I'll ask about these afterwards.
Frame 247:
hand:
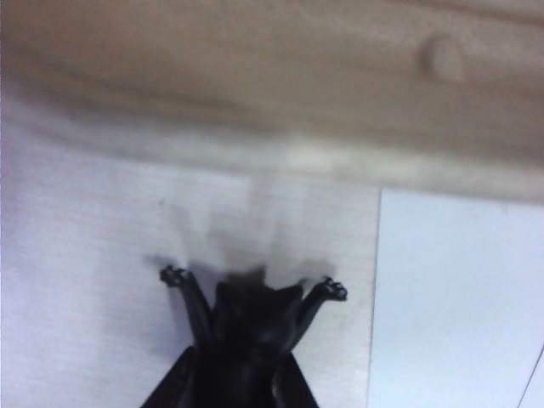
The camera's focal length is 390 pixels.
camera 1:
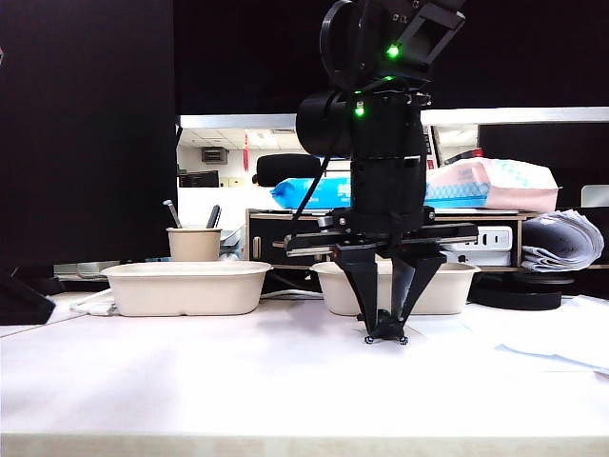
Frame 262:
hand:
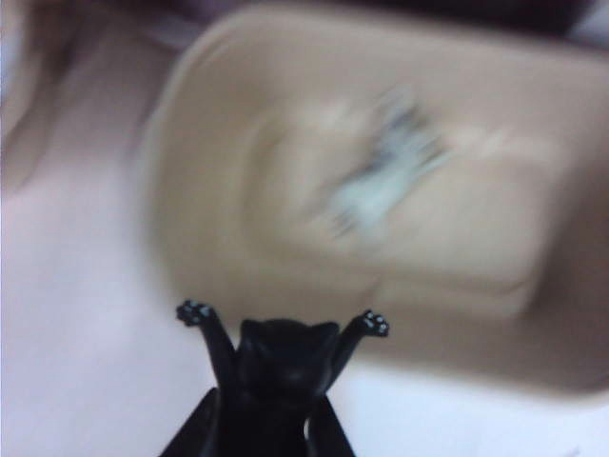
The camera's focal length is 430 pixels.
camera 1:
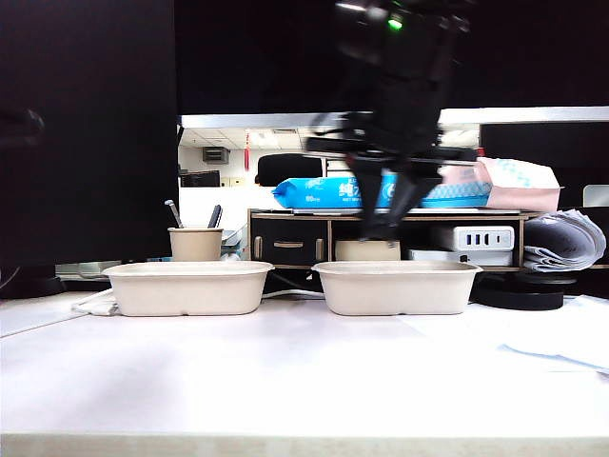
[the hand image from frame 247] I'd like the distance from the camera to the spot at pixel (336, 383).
11.0 cm
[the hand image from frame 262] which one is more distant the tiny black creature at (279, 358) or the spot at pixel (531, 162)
the spot at pixel (531, 162)
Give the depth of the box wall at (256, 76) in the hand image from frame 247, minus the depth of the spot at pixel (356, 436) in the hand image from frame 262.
-10.4 cm
